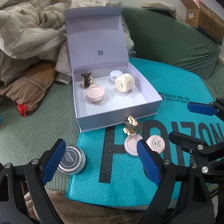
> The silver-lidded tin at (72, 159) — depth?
18.4 cm.
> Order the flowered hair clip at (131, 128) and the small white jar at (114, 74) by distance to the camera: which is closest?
The flowered hair clip.
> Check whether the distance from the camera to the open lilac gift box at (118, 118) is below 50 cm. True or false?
True.
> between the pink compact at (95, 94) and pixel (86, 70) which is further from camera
Pixel (86, 70).
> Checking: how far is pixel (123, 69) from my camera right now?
39.9 cm.
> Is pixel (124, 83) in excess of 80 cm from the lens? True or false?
False.
